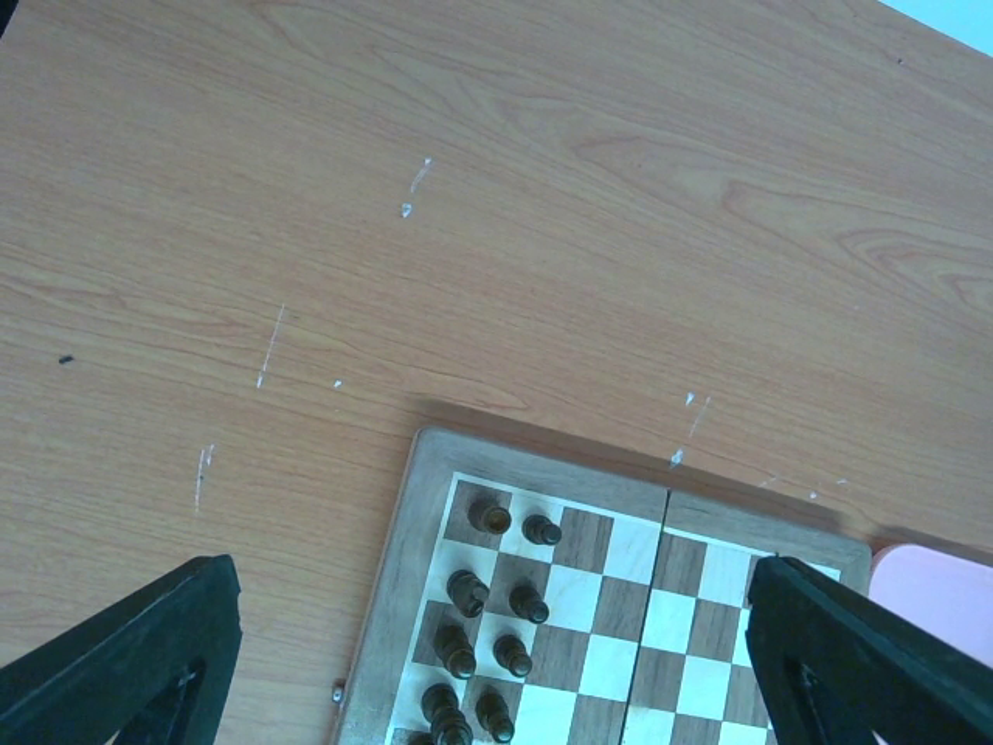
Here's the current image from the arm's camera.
Tell me the distance between the camera and the dark brown pawn @ 512,655. No need to be exact.

30 centimetres.

how much do i slide the jaws over and up or down so they're lined up on the dark brown pawn @ 512,655
No need to be exact.

1 centimetre to the right and 18 centimetres down.

